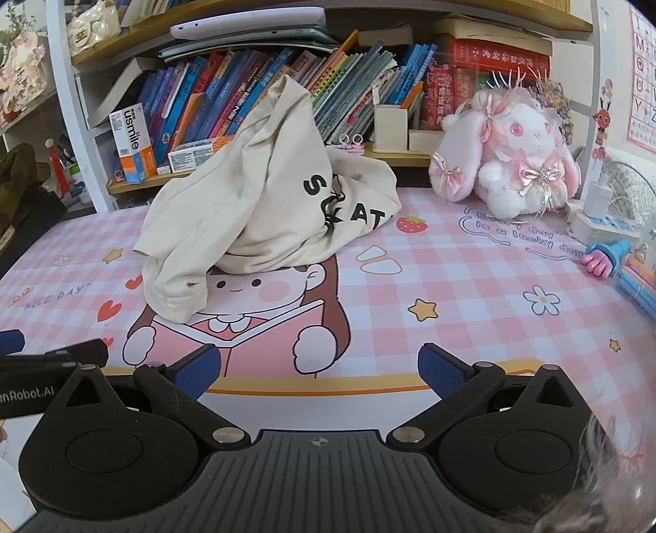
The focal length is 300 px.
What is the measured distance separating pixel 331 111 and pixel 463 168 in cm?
23.7

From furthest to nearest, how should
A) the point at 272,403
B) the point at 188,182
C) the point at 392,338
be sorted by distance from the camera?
the point at 188,182, the point at 392,338, the point at 272,403

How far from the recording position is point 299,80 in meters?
0.437

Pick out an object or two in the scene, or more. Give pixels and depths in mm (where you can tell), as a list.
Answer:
- pink plush rabbit (508,164): 312 mm
- power strip (602,222)

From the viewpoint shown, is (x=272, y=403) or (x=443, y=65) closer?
(x=272, y=403)

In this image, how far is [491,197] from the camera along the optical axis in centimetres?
33.0

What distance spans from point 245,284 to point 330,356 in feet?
0.384

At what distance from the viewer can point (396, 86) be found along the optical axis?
0.419 m

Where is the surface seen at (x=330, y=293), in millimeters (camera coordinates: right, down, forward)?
(12, 18, 270)

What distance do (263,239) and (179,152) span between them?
0.999 feet

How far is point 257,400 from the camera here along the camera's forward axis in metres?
0.191

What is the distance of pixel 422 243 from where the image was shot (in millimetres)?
317

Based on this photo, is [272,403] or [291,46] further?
[291,46]

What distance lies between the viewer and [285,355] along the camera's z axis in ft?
0.726

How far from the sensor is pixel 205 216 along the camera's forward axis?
26.5cm

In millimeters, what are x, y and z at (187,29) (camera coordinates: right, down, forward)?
(-174, -327, 285)

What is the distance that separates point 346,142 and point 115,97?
0.435 metres

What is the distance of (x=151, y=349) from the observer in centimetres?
23.1
